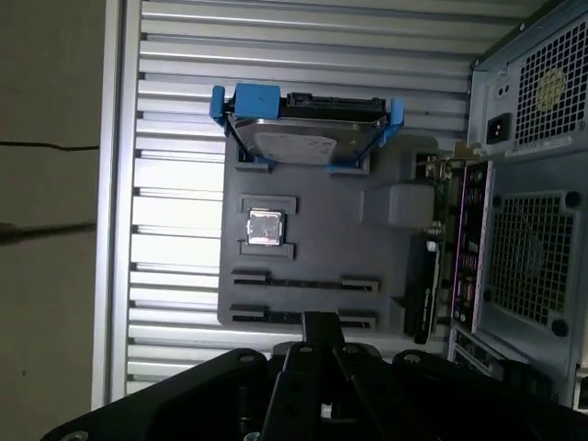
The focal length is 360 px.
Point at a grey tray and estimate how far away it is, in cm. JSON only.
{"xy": [377, 277], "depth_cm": 37.1}
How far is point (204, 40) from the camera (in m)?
0.37
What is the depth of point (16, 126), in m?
1.15
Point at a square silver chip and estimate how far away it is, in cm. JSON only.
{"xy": [265, 227], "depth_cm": 35.7}
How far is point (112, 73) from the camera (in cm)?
36.5
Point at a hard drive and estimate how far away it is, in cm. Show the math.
Location: (303, 138)
Opposite edges: (214, 119), (390, 136)
Size in the image = sqrt((390 - 214)^2 + (136 - 119)^2) = 177 px
Actual size ≈ 11.5 cm
Distance from the camera = focal length * actual size / size in the image = 360 * 11.5 / 177 = 23.4 cm
